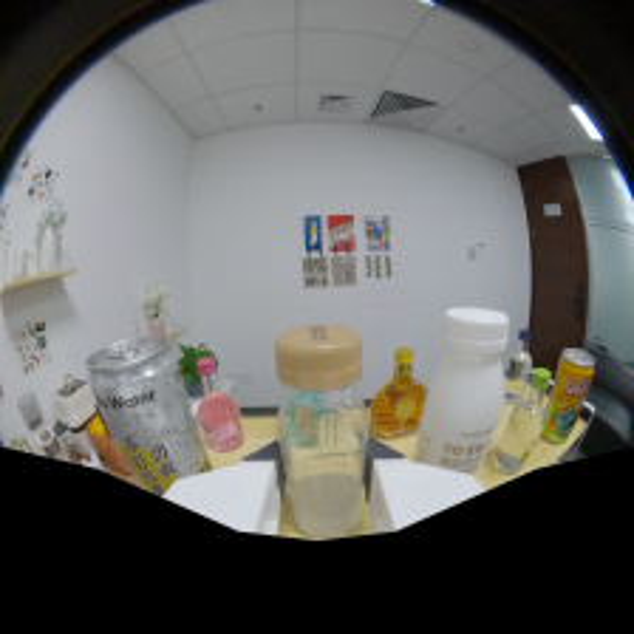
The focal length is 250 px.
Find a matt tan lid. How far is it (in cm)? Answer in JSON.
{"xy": [309, 358], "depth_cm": 8.2}
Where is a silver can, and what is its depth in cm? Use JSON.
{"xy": [137, 383], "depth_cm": 8.3}
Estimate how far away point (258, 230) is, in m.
1.800
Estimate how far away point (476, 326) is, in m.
0.100
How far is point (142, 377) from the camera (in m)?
0.086
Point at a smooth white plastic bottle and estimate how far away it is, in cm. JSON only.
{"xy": [465, 400], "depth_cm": 10.6}
